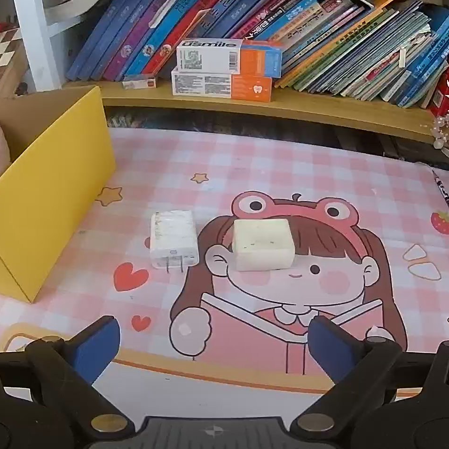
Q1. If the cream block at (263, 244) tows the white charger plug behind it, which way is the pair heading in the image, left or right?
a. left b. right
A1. b

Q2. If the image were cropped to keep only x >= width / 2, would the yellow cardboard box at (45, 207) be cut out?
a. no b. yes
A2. b

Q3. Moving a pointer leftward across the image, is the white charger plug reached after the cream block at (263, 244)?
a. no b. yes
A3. b

